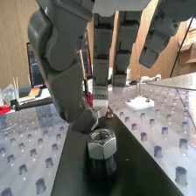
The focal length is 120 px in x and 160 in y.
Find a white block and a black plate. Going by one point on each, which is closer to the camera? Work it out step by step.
White block: at (140, 102), depth ≈ 20.7 cm
Black plate: at (130, 171), depth ≈ 7.7 cm
Depths: 7.7 < 20.7
Closer: black plate
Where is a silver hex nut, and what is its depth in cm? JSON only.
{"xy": [101, 144], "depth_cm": 7.4}
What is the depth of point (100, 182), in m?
0.07
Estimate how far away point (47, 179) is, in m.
0.10
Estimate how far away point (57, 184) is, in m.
0.08
